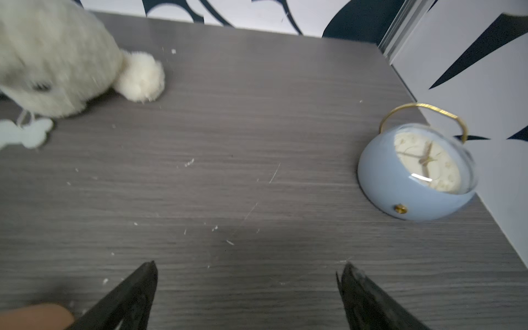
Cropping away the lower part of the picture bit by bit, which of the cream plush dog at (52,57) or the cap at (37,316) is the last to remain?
The cream plush dog.
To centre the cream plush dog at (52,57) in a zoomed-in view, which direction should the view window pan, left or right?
Left.
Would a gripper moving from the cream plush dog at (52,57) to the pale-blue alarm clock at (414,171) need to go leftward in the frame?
No.
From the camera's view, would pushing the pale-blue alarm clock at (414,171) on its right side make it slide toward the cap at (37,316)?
Yes.
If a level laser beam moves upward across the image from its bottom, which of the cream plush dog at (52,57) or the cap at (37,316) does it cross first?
The cap.
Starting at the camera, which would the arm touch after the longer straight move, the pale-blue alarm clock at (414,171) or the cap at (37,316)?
The pale-blue alarm clock.
